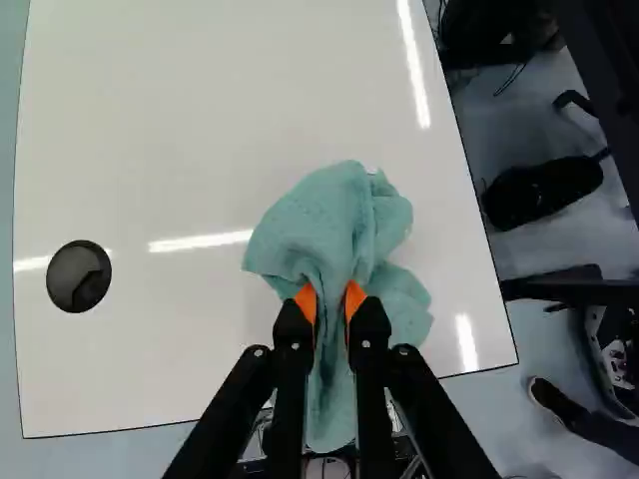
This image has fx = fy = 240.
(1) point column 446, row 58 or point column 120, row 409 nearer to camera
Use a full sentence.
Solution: Of point column 446, row 58 and point column 120, row 409, the one in front from the camera's view is point column 120, row 409.
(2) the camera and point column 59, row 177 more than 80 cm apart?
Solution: nope
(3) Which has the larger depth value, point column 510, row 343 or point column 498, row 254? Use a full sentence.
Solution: Looking at point column 510, row 343 and point column 498, row 254, the one further back is point column 498, row 254.
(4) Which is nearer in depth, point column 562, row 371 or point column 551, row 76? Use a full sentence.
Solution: Between point column 562, row 371 and point column 551, row 76, the one closer to the camera is point column 562, row 371.
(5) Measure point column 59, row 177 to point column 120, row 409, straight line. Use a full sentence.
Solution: The straight-line distance between point column 59, row 177 and point column 120, row 409 is 31.0 cm.
